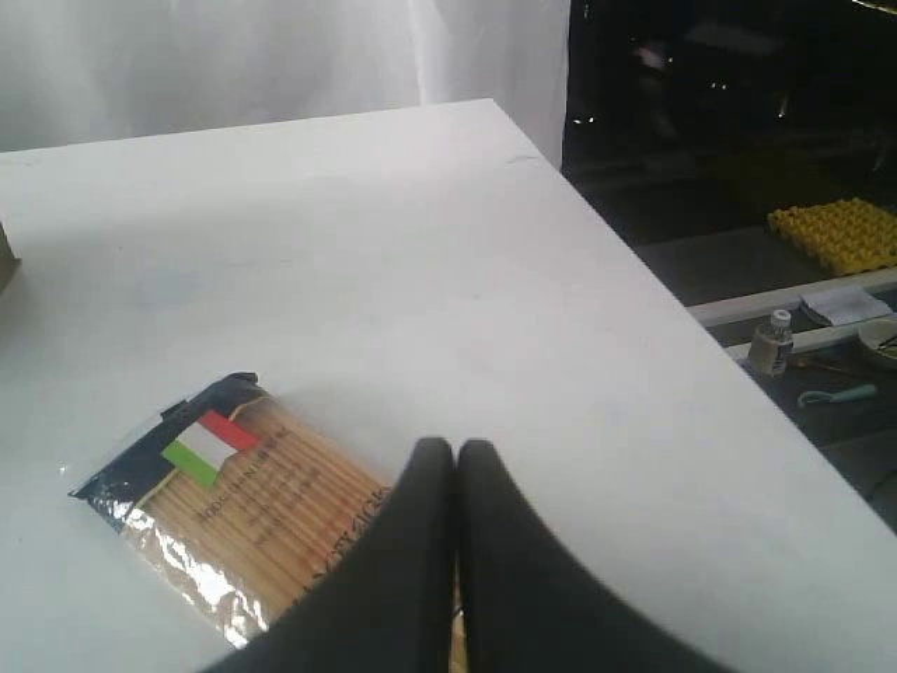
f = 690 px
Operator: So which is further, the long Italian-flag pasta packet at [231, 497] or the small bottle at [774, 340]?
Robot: The more distant is the small bottle.
